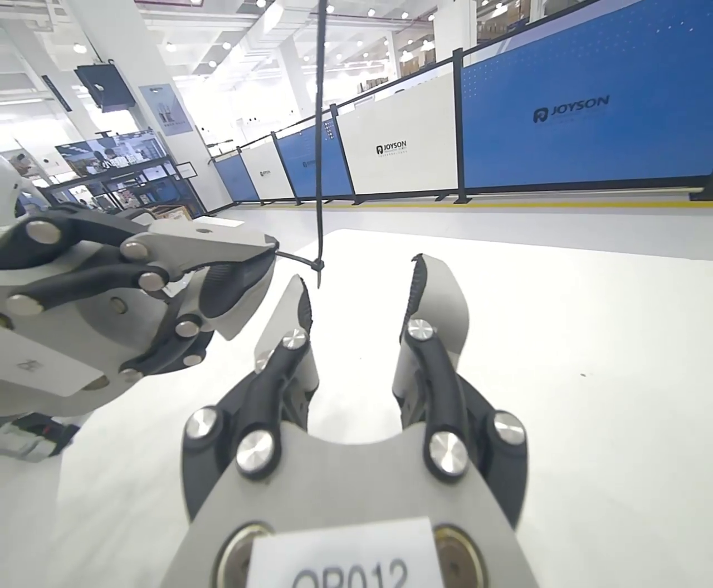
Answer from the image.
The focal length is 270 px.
[INFO] which farther the spot at (x=345, y=28) vs the spot at (x=544, y=474): spot at (x=345, y=28)
[INFO] the spot at (x=304, y=220)/the spot at (x=505, y=349) closer to camera: spot at (x=505, y=349)
[INFO] straight-line distance the spot at (x=300, y=162) to the spot at (x=345, y=28) (meters): 4.0
[INFO] the spot at (x=300, y=162) depth (from camera) (meters): 3.5
